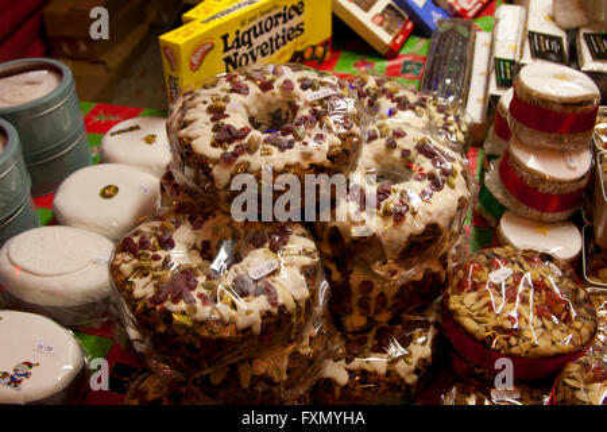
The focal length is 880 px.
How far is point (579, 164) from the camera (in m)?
1.041
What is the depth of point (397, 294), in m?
0.929
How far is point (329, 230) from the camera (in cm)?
87.5
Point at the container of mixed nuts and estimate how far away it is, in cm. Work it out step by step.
Position in the image: (518, 312)
Opposite edges: (444, 296), (595, 328)
Size in pixels = sqrt((595 - 444)**2 + (328 - 296)**2) = 154 px
Actual size ~ 15.5 cm
Distance from the camera = focal length * actual size / size in pixels = 880 * 15.5 / 154 = 88.6 cm
